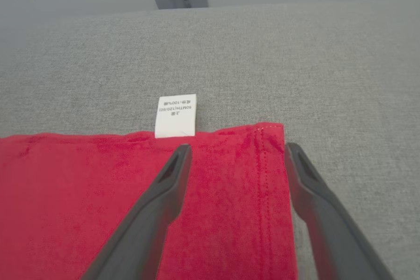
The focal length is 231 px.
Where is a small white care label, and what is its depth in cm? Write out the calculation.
Position in the image: (176, 115)
Opposite edges: (156, 115), (195, 115)
Size in pixels = 195 - 156 = 39 px
True size ~ 2.5 cm
Depth = focal length * true size / size in pixels = 231 * 2.5 / 39 = 14.8 cm
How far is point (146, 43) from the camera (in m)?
0.217
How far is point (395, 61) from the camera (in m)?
0.178
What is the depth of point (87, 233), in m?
0.125
